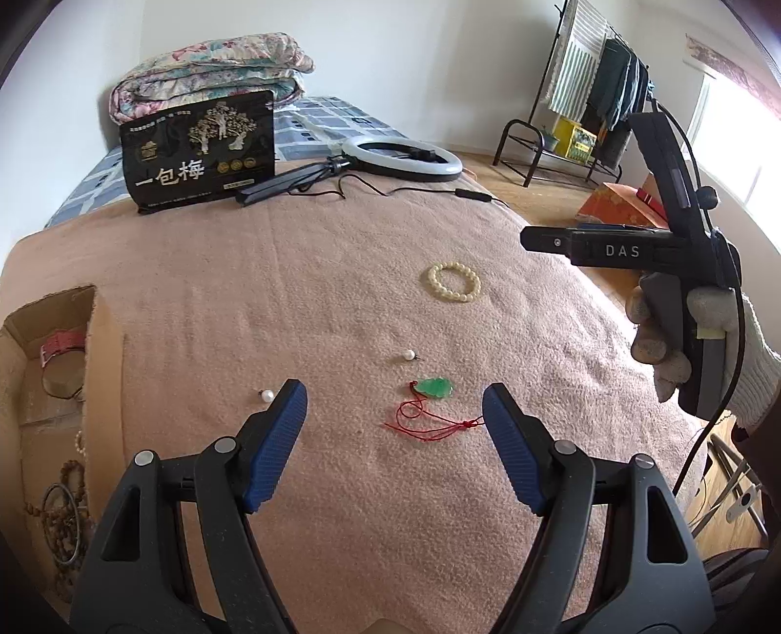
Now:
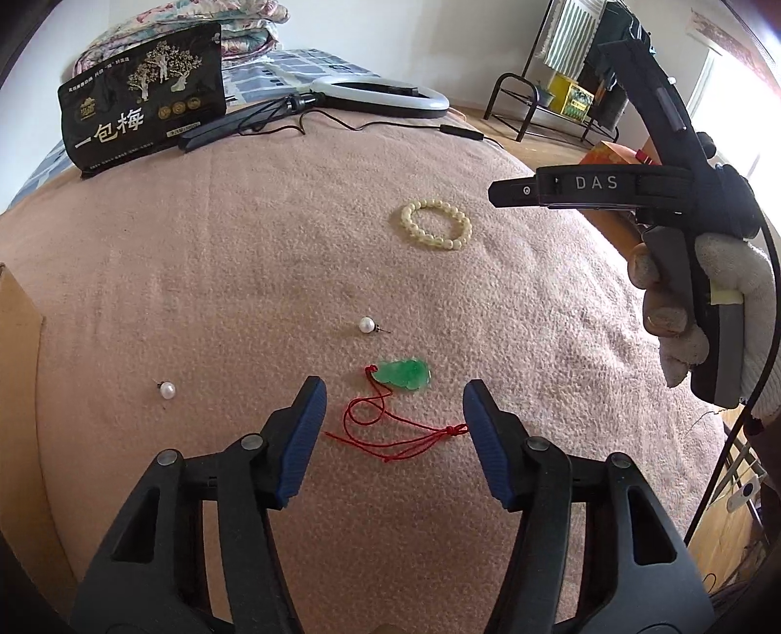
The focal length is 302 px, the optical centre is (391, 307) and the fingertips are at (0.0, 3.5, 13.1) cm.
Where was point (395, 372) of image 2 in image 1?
[429, 385]
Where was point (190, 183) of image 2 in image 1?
[255, 236]
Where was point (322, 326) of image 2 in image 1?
[379, 355]
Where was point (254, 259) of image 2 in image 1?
[324, 306]
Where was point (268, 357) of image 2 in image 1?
[343, 374]
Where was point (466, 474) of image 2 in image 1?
[477, 453]
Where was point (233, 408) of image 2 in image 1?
[319, 408]
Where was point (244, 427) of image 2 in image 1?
[329, 421]
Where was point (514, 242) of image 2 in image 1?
[513, 294]
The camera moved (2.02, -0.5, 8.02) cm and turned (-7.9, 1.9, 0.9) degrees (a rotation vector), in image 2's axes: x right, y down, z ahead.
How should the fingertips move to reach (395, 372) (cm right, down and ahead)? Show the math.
Match in image 1: (429, 385)
Lens distortion: too large to triangulate
Depth: about 15.5 cm
Right of the camera = (x - centre x) * depth / focal length = (395 - 391) * 15.5 / 302 = 0.2 cm
Down from the camera = (y - centre y) * depth / focal length = (372 - 307) * 15.5 / 302 = 3.3 cm
From the fingertips = (right, down, depth) - fingertips = (0.2, 3.3, 15.5) - (0.0, 3.5, 13.1) = (0.2, -0.2, 2.4) cm
Between the fingers? no
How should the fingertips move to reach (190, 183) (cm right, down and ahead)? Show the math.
Match in image 1: (255, 236)
Lens distortion: too large to triangulate
Depth: about 22.1 cm
Right of the camera: about -19.1 cm
Down from the camera: about -11.8 cm
From the fingertips = (right, down, depth) - fingertips = (-19.1, -11.8, 22.1) - (0.0, 3.5, 13.1) = (-19.1, -15.3, 9.0) cm
Between the fingers? no
